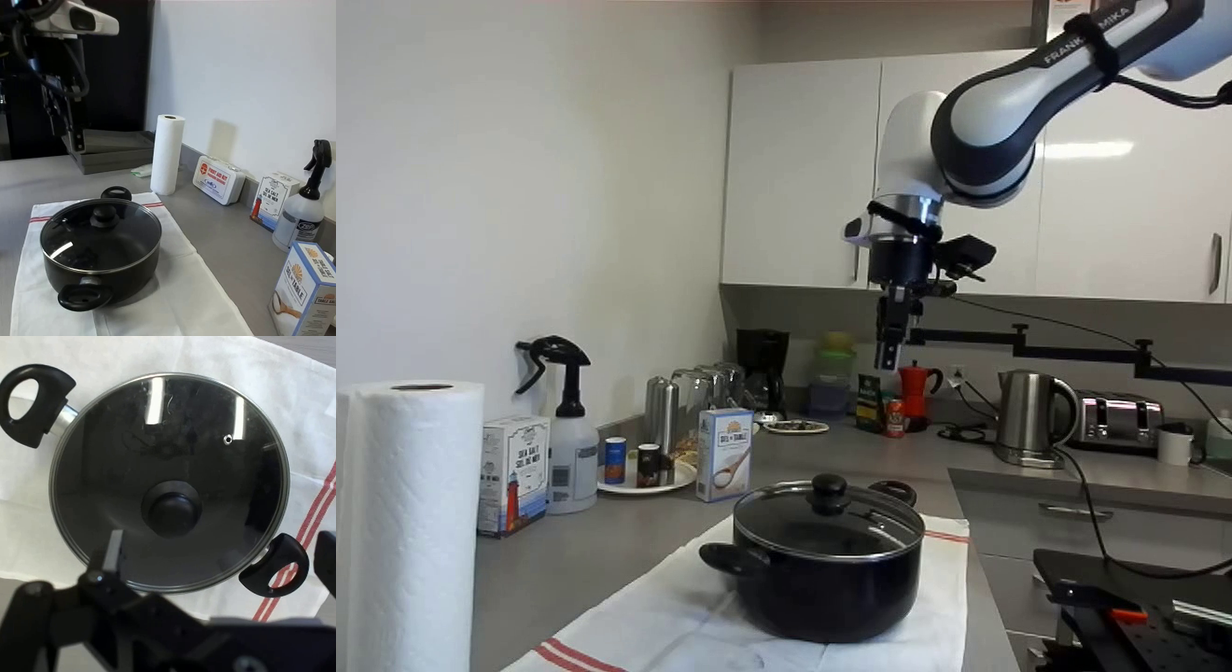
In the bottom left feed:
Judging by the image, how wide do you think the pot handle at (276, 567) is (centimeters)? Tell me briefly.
7.9 cm wide.
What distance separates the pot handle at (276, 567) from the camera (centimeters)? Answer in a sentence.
I'd estimate 40.2 cm.
